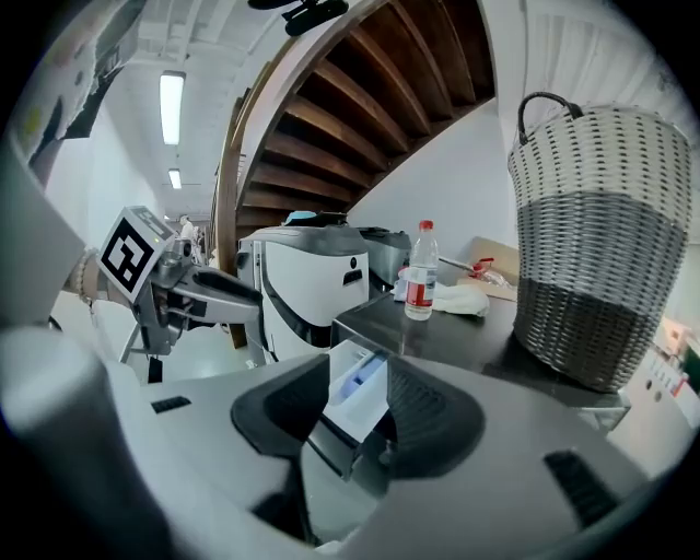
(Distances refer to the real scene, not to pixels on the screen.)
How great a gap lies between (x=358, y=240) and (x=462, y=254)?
1.090 meters

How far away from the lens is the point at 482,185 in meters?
1.097

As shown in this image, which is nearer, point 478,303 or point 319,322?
point 478,303

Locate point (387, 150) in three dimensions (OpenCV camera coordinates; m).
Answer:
(0.311, -1.204, 1.325)

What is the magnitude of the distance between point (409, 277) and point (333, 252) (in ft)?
1.173

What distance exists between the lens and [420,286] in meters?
0.344

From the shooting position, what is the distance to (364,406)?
20.2 cm

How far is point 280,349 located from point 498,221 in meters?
1.792

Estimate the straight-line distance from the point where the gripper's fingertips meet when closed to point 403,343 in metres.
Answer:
0.206

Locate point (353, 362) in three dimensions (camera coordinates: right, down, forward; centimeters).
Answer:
(-0.2, 16.6, 30.1)

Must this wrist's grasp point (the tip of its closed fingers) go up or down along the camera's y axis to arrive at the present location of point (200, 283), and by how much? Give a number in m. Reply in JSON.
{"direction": "up", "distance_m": 0.046}

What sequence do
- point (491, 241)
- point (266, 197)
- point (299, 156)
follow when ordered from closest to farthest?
point (299, 156)
point (491, 241)
point (266, 197)

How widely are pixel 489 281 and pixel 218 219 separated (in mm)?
1916

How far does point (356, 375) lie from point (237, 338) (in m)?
1.578

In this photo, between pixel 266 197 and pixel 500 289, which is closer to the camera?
pixel 500 289

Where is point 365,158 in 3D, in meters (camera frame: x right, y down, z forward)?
(0.096, -1.050, 1.267)

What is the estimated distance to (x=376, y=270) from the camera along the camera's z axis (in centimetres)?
124.5

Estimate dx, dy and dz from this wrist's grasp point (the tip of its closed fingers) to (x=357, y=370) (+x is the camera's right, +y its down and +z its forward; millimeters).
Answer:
(11, 116, 171)

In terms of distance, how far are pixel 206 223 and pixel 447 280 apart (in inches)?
212.70

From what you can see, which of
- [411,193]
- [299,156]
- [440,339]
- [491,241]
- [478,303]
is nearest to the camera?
[440,339]

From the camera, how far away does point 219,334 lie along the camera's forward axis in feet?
4.912

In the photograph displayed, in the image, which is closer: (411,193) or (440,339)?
(440,339)

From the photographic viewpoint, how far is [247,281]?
2.507 ft

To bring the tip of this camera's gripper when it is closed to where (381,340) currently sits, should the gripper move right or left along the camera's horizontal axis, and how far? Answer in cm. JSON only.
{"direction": "right", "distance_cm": 5.5}

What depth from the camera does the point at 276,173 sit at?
1098 mm

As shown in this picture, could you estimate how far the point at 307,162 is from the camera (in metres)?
1.076

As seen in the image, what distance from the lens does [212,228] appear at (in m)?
1.804
